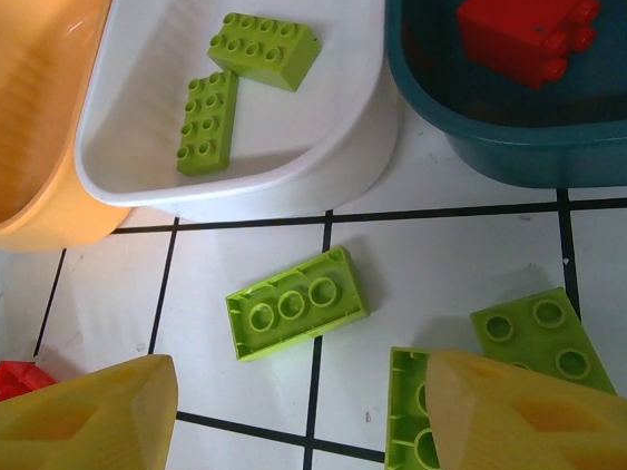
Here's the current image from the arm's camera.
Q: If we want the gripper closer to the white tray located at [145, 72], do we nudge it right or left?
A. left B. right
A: A
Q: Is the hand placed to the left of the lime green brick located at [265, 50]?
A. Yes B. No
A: B
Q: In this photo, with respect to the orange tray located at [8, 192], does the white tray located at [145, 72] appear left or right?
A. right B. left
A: A
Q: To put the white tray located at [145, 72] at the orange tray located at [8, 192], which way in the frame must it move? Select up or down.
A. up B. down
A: B
